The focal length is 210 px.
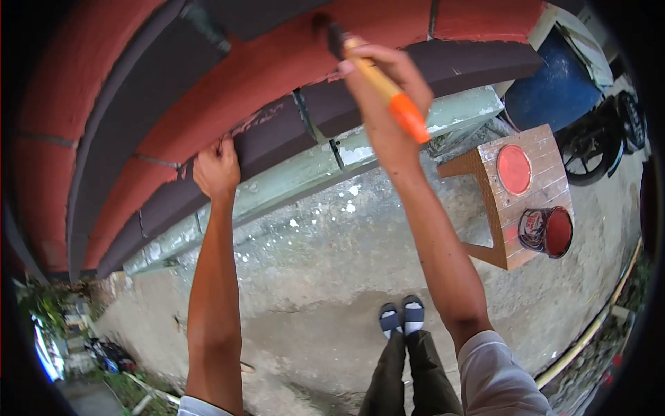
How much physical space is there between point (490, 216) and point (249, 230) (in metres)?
1.235

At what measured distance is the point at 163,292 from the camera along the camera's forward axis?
1375 millimetres

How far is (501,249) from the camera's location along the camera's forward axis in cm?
55.0

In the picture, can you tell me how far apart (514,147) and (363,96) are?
0.674m

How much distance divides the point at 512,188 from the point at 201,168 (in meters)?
0.864

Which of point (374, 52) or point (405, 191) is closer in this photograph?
point (374, 52)

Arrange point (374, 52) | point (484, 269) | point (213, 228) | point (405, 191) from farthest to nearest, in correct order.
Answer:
point (484, 269)
point (213, 228)
point (405, 191)
point (374, 52)

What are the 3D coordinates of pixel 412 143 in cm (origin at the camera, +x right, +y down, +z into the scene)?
(8.1, -6.7, 20.0)

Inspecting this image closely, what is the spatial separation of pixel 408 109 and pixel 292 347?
1.437 m

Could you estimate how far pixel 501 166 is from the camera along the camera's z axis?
1.731ft

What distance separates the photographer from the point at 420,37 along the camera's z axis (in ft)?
0.890

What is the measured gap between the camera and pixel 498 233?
55.4 cm

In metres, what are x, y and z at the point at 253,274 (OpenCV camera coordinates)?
(-0.502, 0.413, 1.247)

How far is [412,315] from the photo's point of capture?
95.5 centimetres

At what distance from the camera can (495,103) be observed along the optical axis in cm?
47.8

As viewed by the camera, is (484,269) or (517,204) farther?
(484,269)

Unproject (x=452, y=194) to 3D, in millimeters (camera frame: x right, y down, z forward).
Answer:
(613, -76, 965)

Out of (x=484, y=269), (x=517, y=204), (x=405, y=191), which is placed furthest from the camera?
(x=484, y=269)

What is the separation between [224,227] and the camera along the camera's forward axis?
0.313m

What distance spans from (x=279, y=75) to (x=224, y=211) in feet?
0.818

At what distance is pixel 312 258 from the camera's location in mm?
1153

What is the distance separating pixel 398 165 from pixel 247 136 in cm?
29.5
